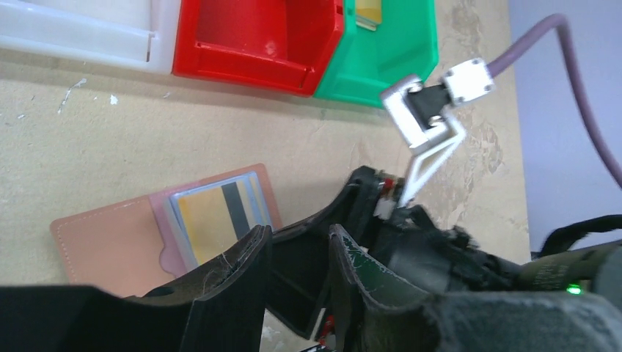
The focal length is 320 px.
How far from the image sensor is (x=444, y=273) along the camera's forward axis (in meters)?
0.160

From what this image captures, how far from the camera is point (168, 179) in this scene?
247mm

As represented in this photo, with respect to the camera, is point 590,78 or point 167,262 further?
point 590,78

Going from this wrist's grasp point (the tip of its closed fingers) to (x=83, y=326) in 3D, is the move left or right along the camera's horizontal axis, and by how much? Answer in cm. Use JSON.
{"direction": "left", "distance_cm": 1.6}

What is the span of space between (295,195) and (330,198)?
0.041 meters

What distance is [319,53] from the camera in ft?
0.863

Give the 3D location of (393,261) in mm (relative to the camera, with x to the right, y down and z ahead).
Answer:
(39, 41, 158)

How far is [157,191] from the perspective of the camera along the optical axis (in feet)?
0.797

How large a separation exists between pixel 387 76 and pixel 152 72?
0.797 ft

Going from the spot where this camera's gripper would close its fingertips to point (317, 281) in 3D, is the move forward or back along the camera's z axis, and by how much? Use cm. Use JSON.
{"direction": "forward", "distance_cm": 3.1}

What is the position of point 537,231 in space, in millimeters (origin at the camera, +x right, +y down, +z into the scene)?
(403, 95, 567)

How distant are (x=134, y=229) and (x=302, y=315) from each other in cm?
14.4

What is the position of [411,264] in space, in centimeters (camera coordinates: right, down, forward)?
(4.9, 4.3, 16.0)

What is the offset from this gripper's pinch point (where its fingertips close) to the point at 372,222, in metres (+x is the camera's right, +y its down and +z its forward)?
(0.037, -0.002, 0.017)

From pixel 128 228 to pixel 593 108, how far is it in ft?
2.134

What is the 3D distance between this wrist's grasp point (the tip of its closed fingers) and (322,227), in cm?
3.0

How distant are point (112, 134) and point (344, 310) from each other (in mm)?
223

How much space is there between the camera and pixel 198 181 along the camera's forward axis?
10.23 inches

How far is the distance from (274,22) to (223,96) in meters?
0.094

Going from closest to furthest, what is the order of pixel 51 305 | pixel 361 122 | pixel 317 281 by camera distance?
1. pixel 51 305
2. pixel 317 281
3. pixel 361 122

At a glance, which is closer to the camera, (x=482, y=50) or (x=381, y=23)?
(x=381, y=23)

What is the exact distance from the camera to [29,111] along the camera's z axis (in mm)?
205

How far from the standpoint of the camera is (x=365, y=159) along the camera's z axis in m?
0.359

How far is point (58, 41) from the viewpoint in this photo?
18.9cm

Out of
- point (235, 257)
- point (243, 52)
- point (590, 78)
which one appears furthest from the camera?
point (590, 78)

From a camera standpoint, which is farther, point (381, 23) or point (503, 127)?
point (503, 127)

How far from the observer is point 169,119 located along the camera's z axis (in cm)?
25.1
